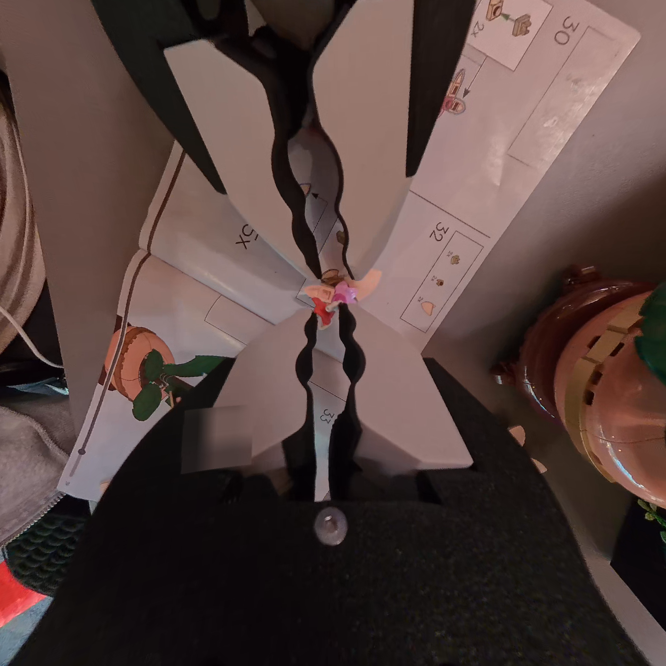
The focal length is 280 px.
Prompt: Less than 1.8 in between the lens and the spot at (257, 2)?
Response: nope

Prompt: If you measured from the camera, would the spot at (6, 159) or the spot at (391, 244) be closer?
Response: the spot at (391, 244)

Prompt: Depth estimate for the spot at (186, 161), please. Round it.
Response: 6 in

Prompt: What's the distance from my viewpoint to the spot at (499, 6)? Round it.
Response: 5 in

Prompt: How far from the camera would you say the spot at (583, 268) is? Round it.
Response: 5 in

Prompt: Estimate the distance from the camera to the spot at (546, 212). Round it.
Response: 6 in

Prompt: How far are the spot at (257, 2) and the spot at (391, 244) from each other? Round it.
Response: 4 in

